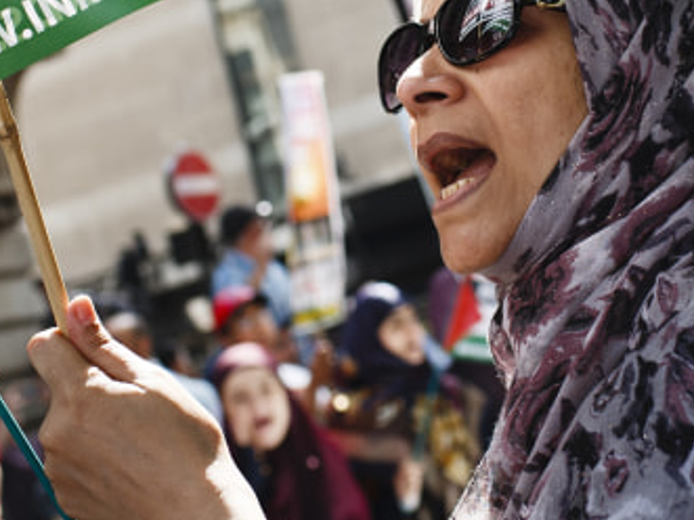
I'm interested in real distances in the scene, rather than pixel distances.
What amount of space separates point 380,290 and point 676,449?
6.31 m

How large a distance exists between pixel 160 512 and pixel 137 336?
635cm

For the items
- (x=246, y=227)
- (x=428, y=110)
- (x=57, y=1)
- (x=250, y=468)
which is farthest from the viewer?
(x=246, y=227)

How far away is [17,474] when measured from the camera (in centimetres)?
736

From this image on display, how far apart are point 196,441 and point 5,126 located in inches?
16.1

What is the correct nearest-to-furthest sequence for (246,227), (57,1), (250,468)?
1. (57,1)
2. (250,468)
3. (246,227)

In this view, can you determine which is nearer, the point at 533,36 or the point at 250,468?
the point at 533,36

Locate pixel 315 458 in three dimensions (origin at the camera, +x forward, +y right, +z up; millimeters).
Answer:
(5888, -130, -818)

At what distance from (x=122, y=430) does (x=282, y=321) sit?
7.85m

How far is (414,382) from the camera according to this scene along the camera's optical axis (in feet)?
24.7

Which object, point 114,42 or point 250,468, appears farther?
point 114,42

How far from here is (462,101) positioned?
1.82m

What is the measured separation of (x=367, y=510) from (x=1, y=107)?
190 inches

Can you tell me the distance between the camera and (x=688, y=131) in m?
1.72

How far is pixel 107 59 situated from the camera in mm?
25161

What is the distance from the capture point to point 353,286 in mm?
20219

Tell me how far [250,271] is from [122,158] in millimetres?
16289

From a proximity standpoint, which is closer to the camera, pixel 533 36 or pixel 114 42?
pixel 533 36

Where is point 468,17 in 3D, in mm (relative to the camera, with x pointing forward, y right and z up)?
(1804, 158, 314)

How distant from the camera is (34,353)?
5.18 ft

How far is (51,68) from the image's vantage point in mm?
25822

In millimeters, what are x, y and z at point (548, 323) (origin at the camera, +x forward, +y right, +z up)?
(1665, 238, -75)

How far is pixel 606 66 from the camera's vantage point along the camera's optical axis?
5.70 ft
